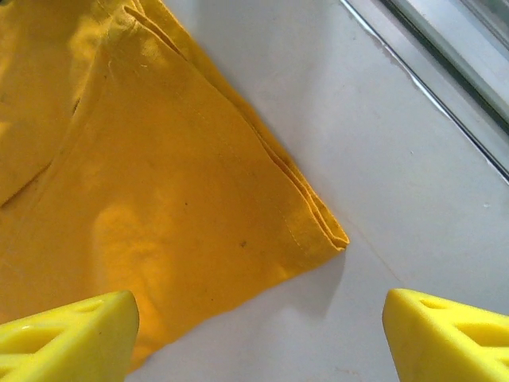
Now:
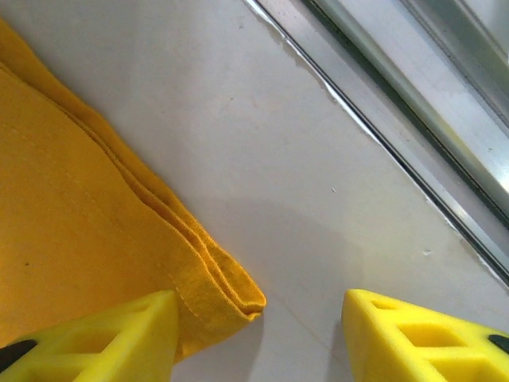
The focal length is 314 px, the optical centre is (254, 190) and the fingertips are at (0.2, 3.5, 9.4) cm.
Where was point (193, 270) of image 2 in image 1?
[301, 211]
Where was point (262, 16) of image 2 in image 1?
[369, 31]
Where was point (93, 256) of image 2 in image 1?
[231, 200]
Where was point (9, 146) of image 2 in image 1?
[193, 123]
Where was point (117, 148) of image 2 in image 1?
[258, 126]
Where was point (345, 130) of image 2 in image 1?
[424, 109]
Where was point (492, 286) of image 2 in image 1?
out of view
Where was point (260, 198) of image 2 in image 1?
[354, 160]
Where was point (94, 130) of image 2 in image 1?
[245, 114]
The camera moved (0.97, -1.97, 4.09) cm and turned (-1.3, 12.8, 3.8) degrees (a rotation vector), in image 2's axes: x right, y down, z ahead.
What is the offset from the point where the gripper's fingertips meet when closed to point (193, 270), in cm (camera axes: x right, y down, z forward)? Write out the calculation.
Match in image 1: (301, 211)
Lens distortion: small
With the camera's turn undone = (301, 211) rotated by (1.3, -12.8, -3.8) degrees = (232, 203)
Parallax in y = 203 − 270 = -67 px
Pixels from centre = 203 − 190 = 13 px
Depth = (focal length × move down − pixels from centre × move ahead) ÷ parallax = (314 × (-1.97) − 13 × 4.09) ÷ (-67) = (-618.58 − 53.17) ÷ (-67) = -671.75 ÷ (-67) = 10.0 cm
Right of the camera = (x − centre x) × depth ÷ focal length = (193 − 254) × 10.0 ÷ 314 = -1.9 cm
Down from the camera = (y − centre y) × depth ÷ focal length = (270 − 190) × 10.0 ÷ 314 = 2.5 cm
Offset = (right, down, depth) − fingertips = (-1.9, 2.5, 10.0) − (0.2, 3.5, 9.4) = (-2.1, -1.0, 0.6) cm
If I closed now, would that point be between the fingertips? maybe
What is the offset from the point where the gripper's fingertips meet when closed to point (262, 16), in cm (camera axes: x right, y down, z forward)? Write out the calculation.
Match in image 1: (369, 31)
Lens distortion: small
With the camera's turn undone = (369, 31) rotated by (1.3, -12.8, -3.8) degrees = (285, 25)
Parallax in x = 285 − 262 = 23 px
Pixels from centre = 285 − 254 = 31 px
Depth = (focal length × move right − pixels from centre × move ahead) ÷ parallax = (314 × 0.97 − 31 × 4.09) ÷ 23 = (304.58 − 126.79) ÷ 23 = 177.79 ÷ 23 = 7.7 cm
Right of the camera = (x − centre x) × depth ÷ focal length = (262 − 254) × 7.7 ÷ 314 = 0.2 cm
Down from the camera = (y − centre y) × depth ÷ focal length = (16 − 190) × 7.7 ÷ 314 = -4.3 cm
Offset = (right, down, depth) − fingertips = (0.2, -4.3, 7.7) − (0.2, 3.5, 9.4) = (0.0, -7.8, -1.7) cm
If I closed now, would that point be between the fingertips? no
